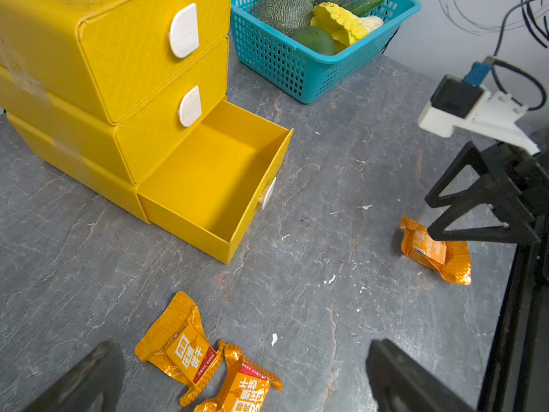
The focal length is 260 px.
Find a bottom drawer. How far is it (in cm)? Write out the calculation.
Pixel: (216, 183)
Edges: (177, 236), (244, 110)
Apparent size = √((244 - 177)² + (236 - 110)²) = 143 px
True size ≈ 19.4 cm
Distance from the camera = focal length · true size / apparent size = 260 · 19.4 / 143 = 35.3 cm
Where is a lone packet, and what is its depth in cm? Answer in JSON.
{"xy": [437, 255], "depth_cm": 33.2}
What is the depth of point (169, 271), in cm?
31.0
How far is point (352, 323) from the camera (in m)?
0.296
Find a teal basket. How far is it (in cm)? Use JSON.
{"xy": [298, 69], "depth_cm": 44.8}
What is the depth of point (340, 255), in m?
0.341
